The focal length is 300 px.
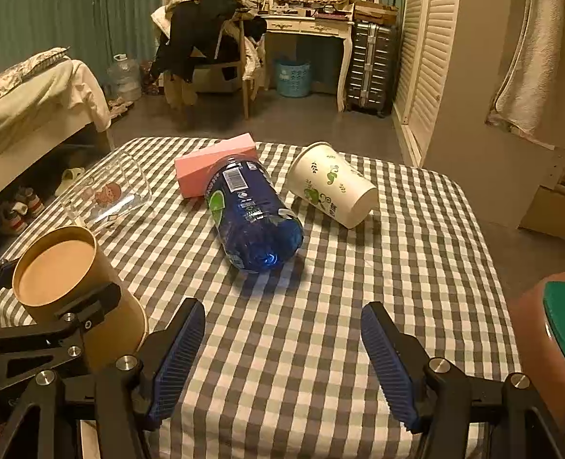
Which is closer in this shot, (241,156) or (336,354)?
(336,354)

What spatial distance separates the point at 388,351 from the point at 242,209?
172 mm

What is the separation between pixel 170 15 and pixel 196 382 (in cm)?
173.4

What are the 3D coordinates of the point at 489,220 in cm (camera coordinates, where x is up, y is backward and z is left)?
(3.9, -114.7, -95.4)

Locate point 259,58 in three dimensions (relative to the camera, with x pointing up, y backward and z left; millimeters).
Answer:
(1070, -1654, 147)

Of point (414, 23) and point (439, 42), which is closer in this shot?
point (439, 42)

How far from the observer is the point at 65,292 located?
13.3cm

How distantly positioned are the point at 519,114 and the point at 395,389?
46.96 inches

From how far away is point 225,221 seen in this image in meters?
0.246

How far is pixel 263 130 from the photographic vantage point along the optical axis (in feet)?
5.761

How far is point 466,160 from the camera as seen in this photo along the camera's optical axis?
1.007 metres

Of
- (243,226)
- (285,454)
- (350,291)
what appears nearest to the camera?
(285,454)

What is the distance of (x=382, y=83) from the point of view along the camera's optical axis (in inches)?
73.48

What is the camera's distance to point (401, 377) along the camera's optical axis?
7.2cm

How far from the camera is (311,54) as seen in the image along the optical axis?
215.6cm

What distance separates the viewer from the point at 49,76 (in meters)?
0.876

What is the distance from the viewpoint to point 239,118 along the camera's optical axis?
1.891 meters

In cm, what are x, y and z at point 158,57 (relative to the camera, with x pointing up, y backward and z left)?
(102.9, -147.5, 74.8)

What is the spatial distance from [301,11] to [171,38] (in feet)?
3.435

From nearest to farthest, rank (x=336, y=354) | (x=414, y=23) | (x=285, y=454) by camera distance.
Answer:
(x=285, y=454)
(x=336, y=354)
(x=414, y=23)

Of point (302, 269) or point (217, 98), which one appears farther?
point (217, 98)

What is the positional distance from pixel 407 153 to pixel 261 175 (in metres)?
1.408

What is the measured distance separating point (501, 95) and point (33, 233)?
1318 millimetres
